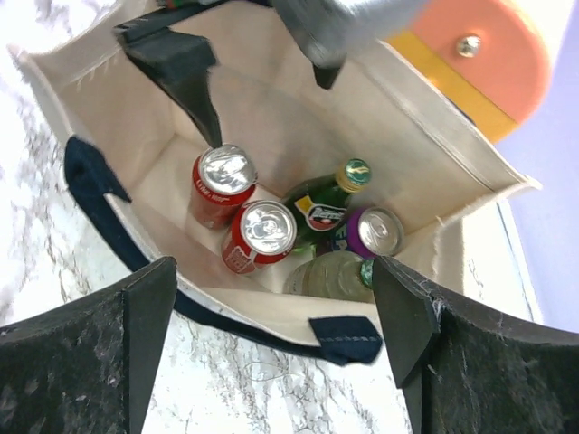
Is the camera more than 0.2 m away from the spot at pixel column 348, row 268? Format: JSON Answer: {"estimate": true}
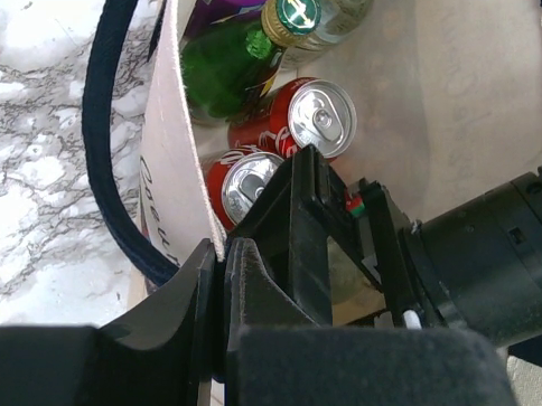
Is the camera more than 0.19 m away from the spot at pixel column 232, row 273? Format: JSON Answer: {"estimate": false}
